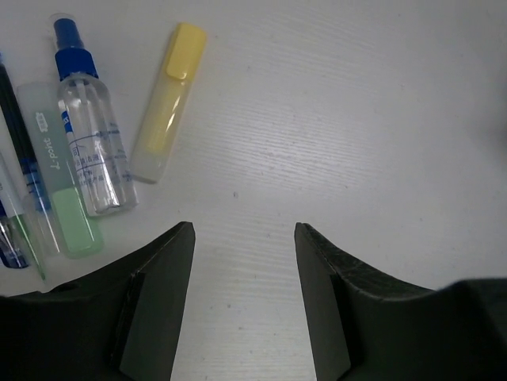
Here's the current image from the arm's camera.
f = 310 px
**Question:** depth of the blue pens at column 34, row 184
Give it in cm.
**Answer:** about 20 centimeters

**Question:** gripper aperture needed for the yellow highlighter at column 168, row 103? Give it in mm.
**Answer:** about 24 millimeters

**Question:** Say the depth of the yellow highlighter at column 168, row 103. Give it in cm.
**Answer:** about 22 centimeters

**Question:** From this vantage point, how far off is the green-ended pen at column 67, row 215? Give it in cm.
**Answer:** about 20 centimeters

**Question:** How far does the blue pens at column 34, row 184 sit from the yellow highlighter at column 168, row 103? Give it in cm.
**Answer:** about 10 centimeters

